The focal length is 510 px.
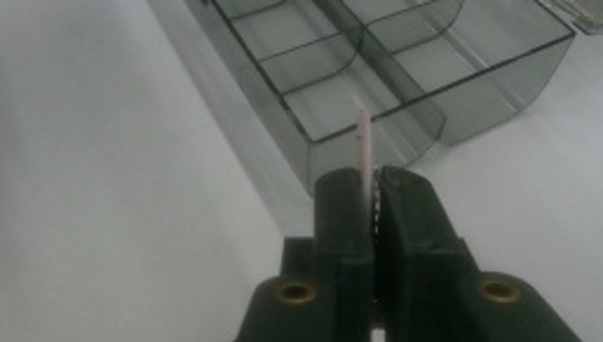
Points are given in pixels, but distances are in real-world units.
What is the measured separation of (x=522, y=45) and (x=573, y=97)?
39 mm

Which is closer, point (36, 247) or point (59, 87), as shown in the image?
point (36, 247)

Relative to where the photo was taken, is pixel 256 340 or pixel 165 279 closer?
pixel 256 340

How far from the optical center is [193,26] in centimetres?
26.7

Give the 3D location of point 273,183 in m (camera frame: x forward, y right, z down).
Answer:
(0.212, -0.011, 0.005)

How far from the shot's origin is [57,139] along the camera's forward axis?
8.83 inches

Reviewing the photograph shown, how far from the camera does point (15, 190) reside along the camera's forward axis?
0.21 m

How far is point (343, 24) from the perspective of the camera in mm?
252

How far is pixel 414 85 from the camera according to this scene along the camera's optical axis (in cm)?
21.7

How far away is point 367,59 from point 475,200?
83 mm

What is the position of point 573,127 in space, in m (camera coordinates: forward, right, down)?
(0.230, 0.126, -0.020)

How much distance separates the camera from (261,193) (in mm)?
209

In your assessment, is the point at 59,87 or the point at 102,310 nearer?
the point at 102,310

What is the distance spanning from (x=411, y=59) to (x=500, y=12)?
0.151 ft

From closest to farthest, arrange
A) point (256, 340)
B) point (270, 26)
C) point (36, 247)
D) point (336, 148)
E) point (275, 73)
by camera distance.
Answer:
point (256, 340), point (336, 148), point (36, 247), point (275, 73), point (270, 26)

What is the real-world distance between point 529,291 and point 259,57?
0.675 feet

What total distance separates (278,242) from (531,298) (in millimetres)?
135

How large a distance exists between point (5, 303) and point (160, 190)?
0.07 m

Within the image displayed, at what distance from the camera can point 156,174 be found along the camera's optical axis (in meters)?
0.21

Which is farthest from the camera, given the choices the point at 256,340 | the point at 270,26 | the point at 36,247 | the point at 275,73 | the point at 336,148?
the point at 270,26

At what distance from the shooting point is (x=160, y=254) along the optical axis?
0.19 m

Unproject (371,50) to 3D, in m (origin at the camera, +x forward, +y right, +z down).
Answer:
(0.233, 0.032, -0.055)

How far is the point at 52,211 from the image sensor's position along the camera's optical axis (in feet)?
0.67
